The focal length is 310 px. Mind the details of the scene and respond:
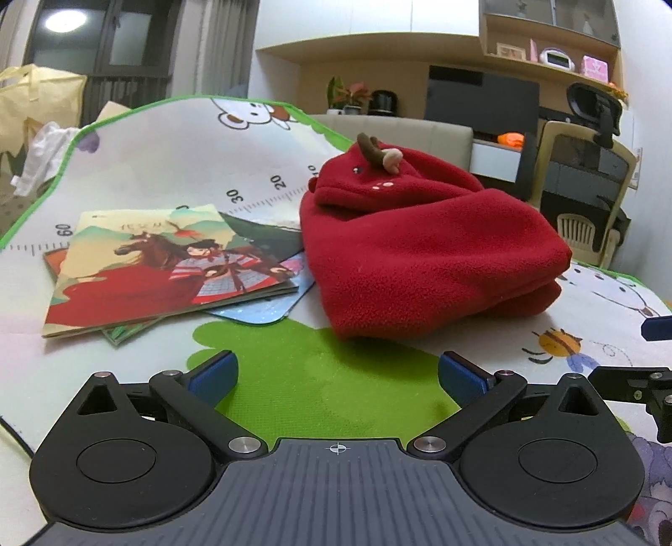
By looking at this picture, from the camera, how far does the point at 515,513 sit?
1.41 inches

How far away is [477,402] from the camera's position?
7.6 cm

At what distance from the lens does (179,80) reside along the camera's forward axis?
202.0 centimetres

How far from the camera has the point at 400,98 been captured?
1843mm

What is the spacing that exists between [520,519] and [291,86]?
261.3 cm

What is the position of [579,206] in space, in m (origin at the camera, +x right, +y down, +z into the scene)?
(0.947, -0.281, 0.944)

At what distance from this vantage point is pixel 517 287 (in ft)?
0.61

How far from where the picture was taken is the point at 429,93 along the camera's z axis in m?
1.64

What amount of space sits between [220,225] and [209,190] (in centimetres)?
14.4

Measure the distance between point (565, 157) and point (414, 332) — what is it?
1.21 meters

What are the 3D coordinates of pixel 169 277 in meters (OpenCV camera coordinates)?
(-0.145, 0.000, 0.246)

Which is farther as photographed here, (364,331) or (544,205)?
(544,205)

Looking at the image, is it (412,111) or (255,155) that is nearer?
(255,155)

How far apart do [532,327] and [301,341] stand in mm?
194

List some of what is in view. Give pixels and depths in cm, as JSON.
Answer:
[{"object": "little brown antler", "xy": [372, 149], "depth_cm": 30.9}, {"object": "play mat", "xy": [168, 160], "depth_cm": 46.3}]

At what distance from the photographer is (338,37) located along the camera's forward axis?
1482mm

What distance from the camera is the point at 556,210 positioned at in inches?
38.43

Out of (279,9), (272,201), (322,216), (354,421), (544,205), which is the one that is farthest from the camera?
(279,9)
